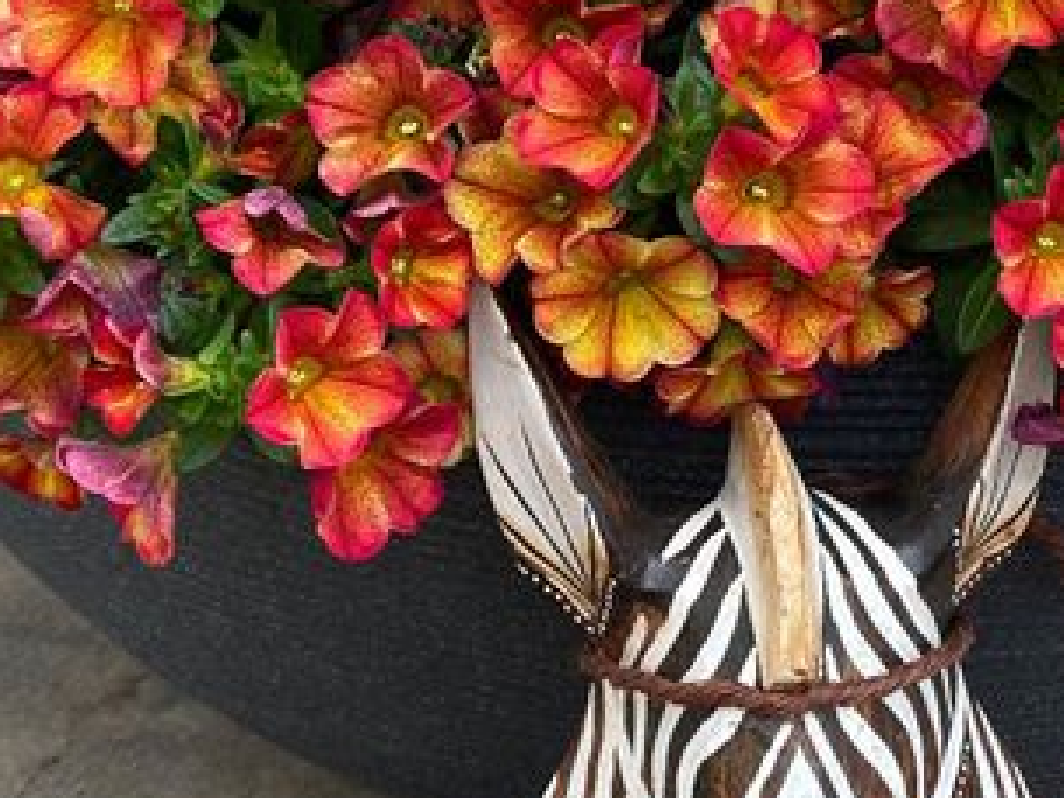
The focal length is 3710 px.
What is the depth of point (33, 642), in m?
0.946
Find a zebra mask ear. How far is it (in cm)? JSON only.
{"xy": [547, 474], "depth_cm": 60.9}
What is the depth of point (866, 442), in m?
0.665
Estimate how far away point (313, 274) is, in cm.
62.7
